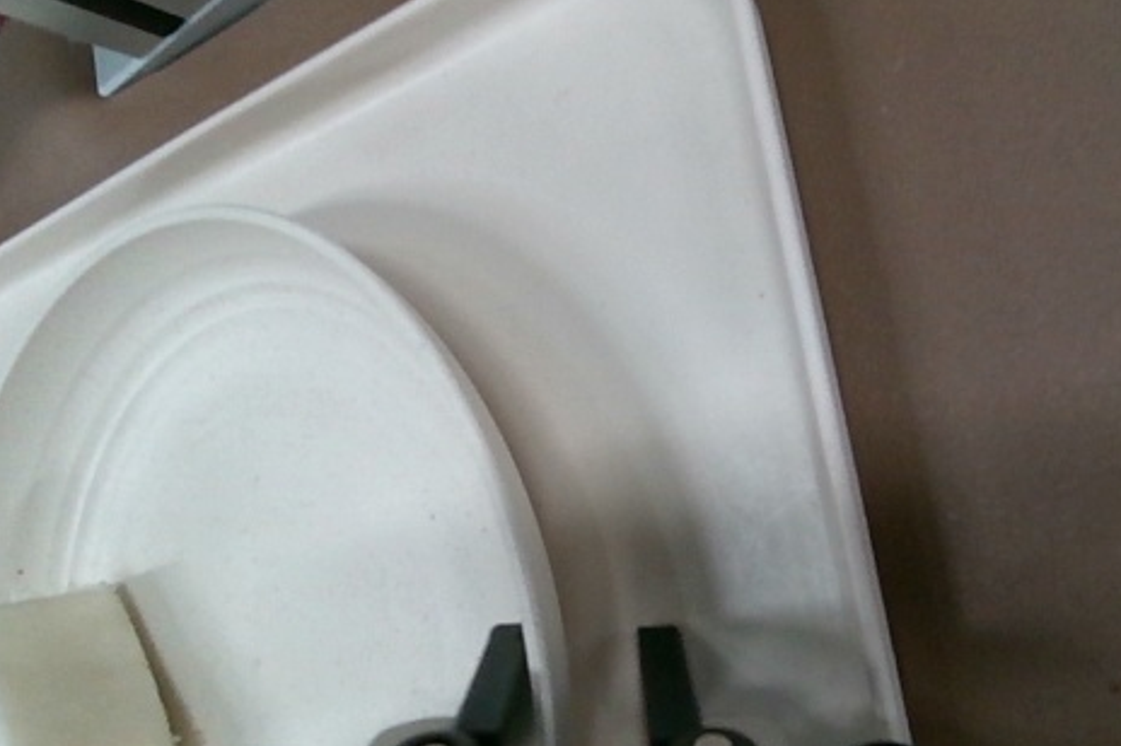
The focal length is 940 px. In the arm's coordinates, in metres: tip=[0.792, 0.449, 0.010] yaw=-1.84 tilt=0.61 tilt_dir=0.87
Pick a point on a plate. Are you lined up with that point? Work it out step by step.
Plate: pixel (283, 455)
Spot straight below the gripper: (592, 676)
Gap right in the picture ≈ -0.088 m
Gap up in the picture ≈ 0.040 m
Picture right, in the arm's axes = (cos(yaw), sin(yaw)) = (cos(-1.84), sin(-1.84)) = (-0.266, -0.964)
Picture up, in the arm's axes = (-sin(yaw), cos(yaw)) = (0.964, -0.266)
Move = gap right * picture right + gap up * picture up = -0.088 * (-0.266, -0.964) + 0.040 * (0.964, -0.266) = (0.062, 0.074) m
Goal = tip + move = (0.792, 0.449) + (0.062, 0.074) = (0.854, 0.523) m
Distance to move = sqrt(0.062^2 + 0.074^2) = 0.097 m
Lined up (within 0.02 m)? 0.097 >= 0.02, so no
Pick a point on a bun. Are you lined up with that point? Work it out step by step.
Bun: pixel (56, 706)
Spot straight below the gripper: (592, 676)
Gap right in the picture ≈ -0.132 m
Gap up in the picture ≈ -0.016 m
Picture right, in the arm's axes = (cos(yaw), sin(yaw)) = (cos(-1.84), sin(-1.84)) = (-0.266, -0.964)
Picture up, in the arm's axes = (-sin(yaw), cos(yaw)) = (0.964, -0.266)
Move = gap right * picture right + gap up * picture up = -0.132 * (-0.266, -0.964) + (-0.016) * (0.964, -0.266) = (0.020, 0.132) m
Goal = tip + move = (0.792, 0.449) + (0.020, 0.132) = (0.812, 0.581) m
Distance to move = sqrt(0.020^2 + 0.132^2) = 0.134 m
Lined up (within 0.02 m)? 0.134 >= 0.02, so no
